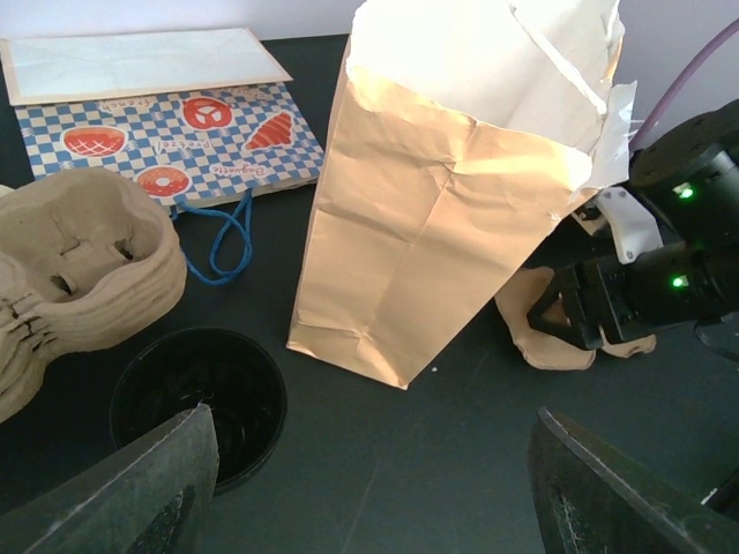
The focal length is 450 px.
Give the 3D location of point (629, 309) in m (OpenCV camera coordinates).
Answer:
(0.191, 0.022, 0.332)

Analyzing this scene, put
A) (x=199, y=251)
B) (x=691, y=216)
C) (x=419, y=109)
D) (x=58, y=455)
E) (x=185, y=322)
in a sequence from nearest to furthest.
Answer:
(x=419, y=109)
(x=691, y=216)
(x=58, y=455)
(x=185, y=322)
(x=199, y=251)

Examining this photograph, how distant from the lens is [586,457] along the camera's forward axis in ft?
0.23

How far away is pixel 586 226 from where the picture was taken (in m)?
0.37

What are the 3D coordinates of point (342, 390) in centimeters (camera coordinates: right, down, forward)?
(-2.4, 9.4, 38.3)

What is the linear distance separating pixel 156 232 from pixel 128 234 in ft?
0.13

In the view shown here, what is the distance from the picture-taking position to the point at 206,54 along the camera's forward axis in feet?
1.74

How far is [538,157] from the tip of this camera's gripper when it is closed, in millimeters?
135

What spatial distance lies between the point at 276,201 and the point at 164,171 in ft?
0.37

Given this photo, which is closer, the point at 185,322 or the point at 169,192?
the point at 185,322

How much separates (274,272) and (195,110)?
0.22m

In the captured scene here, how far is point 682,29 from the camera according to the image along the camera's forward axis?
0.64 metres

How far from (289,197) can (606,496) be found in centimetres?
44.5

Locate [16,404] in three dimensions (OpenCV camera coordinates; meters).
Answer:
(-0.217, 0.076, 0.273)

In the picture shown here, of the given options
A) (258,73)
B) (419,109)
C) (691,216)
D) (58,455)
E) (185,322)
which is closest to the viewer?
(419,109)

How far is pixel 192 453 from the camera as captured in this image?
8.3cm

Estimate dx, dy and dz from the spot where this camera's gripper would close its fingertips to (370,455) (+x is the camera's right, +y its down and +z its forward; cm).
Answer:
(-0.2, 10.8, 26.6)

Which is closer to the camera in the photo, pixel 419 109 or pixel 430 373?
pixel 419 109

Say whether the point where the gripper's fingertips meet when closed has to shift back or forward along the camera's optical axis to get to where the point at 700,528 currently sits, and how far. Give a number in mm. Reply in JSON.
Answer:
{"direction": "back", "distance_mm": 44}

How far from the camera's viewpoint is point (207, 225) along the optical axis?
431 mm

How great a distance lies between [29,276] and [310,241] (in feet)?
0.57

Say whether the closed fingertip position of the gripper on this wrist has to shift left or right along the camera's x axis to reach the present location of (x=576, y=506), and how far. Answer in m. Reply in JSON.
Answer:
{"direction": "right", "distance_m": 0.034}

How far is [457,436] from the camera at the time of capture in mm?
388

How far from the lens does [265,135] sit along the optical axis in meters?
0.50

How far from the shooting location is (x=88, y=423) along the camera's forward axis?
0.32 metres

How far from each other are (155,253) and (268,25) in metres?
0.47

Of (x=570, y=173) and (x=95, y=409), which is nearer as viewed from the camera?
(x=570, y=173)
